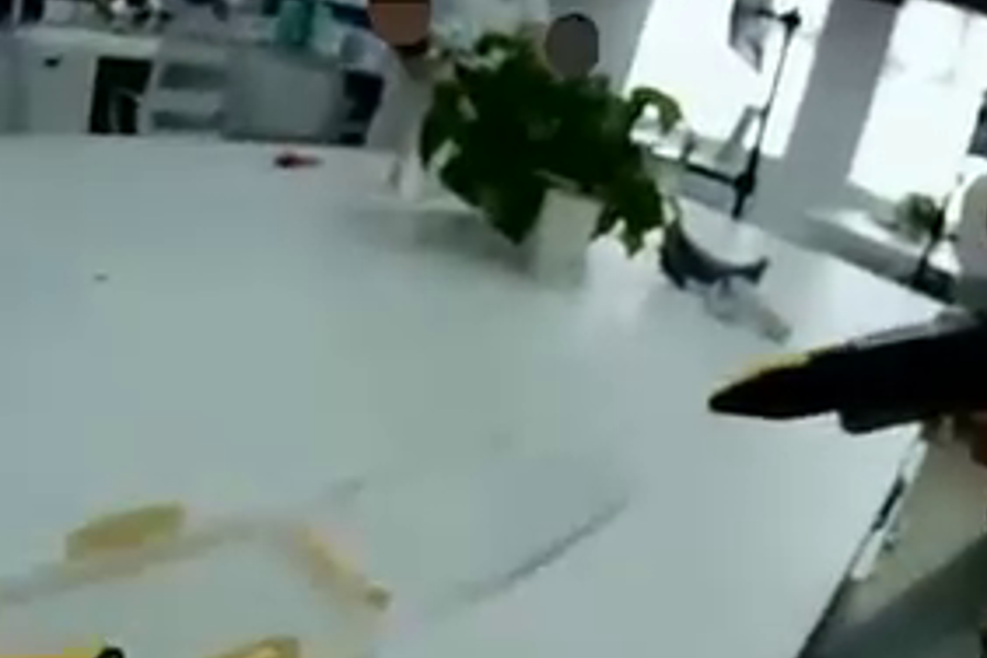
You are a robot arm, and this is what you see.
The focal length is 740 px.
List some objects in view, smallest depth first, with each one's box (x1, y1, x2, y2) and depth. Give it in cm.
- green potted plant: [420, 35, 682, 270]; 92.5 cm
- green potted plant: [889, 192, 948, 284]; 427.0 cm

